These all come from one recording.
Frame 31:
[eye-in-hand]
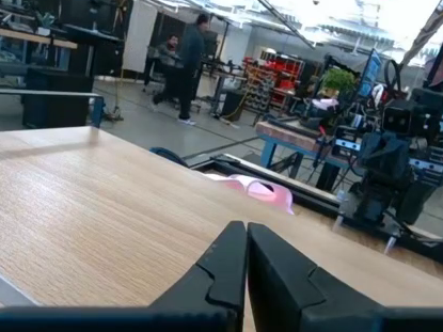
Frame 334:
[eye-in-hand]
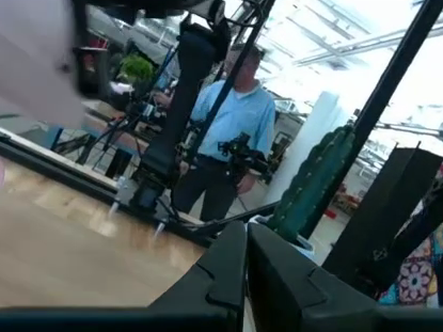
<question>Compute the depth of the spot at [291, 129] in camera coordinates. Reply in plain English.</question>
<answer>Looks like 4.59 m.</answer>
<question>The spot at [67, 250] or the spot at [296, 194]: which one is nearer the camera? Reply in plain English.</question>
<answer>The nearer one is the spot at [67, 250].</answer>
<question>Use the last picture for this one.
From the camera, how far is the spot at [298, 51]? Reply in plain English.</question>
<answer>It's about 4.48 m away.</answer>
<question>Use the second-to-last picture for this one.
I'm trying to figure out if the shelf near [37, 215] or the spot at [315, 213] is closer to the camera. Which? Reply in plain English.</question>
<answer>That would be the shelf near [37, 215].</answer>
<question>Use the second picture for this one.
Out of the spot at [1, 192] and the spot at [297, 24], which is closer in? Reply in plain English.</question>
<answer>The spot at [1, 192], it seems.</answer>
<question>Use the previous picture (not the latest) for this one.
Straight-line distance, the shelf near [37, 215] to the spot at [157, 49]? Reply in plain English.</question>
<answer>About 5.15 m, straight-line.</answer>
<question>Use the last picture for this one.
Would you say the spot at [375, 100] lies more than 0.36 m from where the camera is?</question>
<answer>Yep.</answer>
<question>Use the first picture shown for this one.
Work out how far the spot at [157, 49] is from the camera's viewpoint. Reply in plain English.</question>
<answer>Around 4.99 m.</answer>
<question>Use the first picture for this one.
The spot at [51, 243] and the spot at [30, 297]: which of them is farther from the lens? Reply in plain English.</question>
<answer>That would be the spot at [51, 243].</answer>
